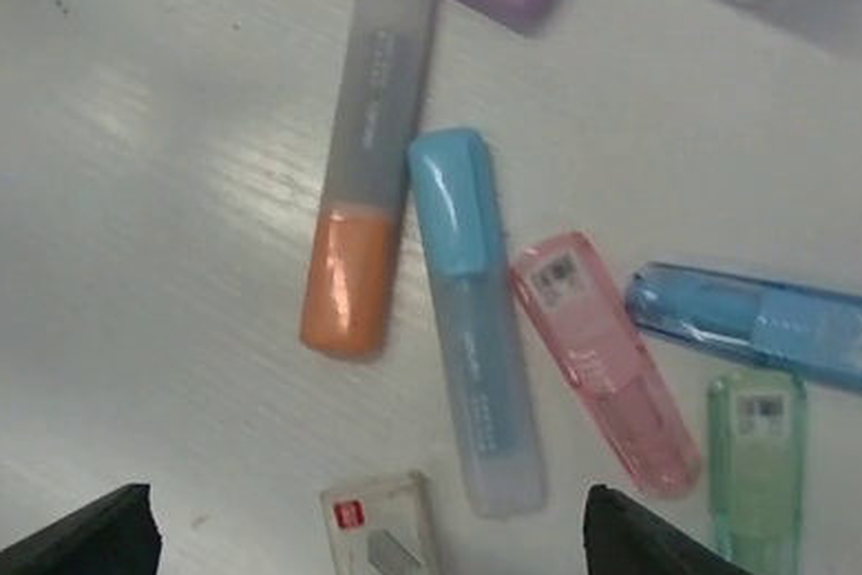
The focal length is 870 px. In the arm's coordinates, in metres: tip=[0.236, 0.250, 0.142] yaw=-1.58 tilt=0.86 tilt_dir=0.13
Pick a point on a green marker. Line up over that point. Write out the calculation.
Green marker: at (752, 403)
Where the gripper would land: (448, 447)
Offset right in the image: about 0.089 m
Offset up in the image: about 0.014 m
Image right, in the arm's axes = (cos(yaw), sin(yaw)) = (cos(-1.58), sin(-1.58)) = (-0.009, -1.000)
Image up, in the arm's axes = (-sin(yaw), cos(yaw)) = (1.000, -0.009)
Move = offset right * image right + offset up * image up = 0.089 * (-0.009, -1.000) + 0.014 * (1.000, -0.009) = (0.013, -0.089) m
New position = tip + move = (0.236, 0.250) + (0.013, -0.089) = (0.249, 0.161) m
Length of the move = sqrt(0.013^2 + (-0.089)^2) = 0.090 m
Lined up before the move (within 0.02 m)? 0.090 >= 0.02, so no
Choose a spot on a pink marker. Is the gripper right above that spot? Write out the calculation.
Pink marker: at (566, 290)
Where the gripper would land: (448, 447)
Offset right in the image: about 0.036 m
Offset up in the image: about 0.047 m
Image right, in the arm's axes = (cos(yaw), sin(yaw)) = (cos(-1.58), sin(-1.58)) = (-0.009, -1.000)
Image up, in the arm's axes = (-sin(yaw), cos(yaw)) = (1.000, -0.009)
Move = offset right * image right + offset up * image up = 0.036 * (-0.009, -1.000) + 0.047 * (1.000, -0.009) = (0.047, -0.036) m
New position = tip + move = (0.236, 0.250) + (0.047, -0.036) = (0.283, 0.214) m
Length of the move = sqrt(0.047^2 + (-0.036)^2) = 0.059 m
Lined up (within 0.02 m)? 0.059 >= 0.02, so no
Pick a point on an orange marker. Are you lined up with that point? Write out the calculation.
Orange marker: at (385, 69)
Where the gripper would land: (448, 447)
Offset right in the image: about -0.018 m
Offset up in the image: about 0.115 m
Image right, in the arm's axes = (cos(yaw), sin(yaw)) = (cos(-1.58), sin(-1.58)) = (-0.009, -1.000)
Image up, in the arm's axes = (-sin(yaw), cos(yaw)) = (1.000, -0.009)
Move = offset right * image right + offset up * image up = -0.018 * (-0.009, -1.000) + 0.115 * (1.000, -0.009) = (0.115, 0.017) m
New position = tip + move = (0.236, 0.250) + (0.115, 0.017) = (0.351, 0.267) m
Length of the move = sqrt(0.115^2 + 0.017^2) = 0.116 m
Lined up (within 0.02 m)? 0.116 >= 0.02, so no
